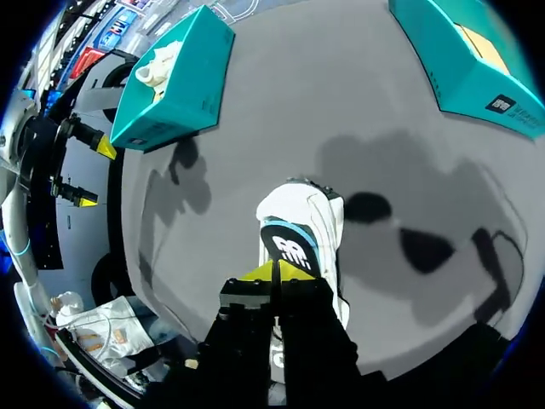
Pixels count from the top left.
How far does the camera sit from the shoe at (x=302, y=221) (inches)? 6.1 inches
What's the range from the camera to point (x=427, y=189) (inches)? 7.4 inches
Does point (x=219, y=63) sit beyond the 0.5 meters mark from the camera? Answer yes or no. No
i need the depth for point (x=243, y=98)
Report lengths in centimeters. 31.2 centimeters
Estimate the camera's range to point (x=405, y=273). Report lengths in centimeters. 19.6 centimeters
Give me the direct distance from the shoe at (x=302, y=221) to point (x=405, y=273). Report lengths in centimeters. 19.3 centimeters
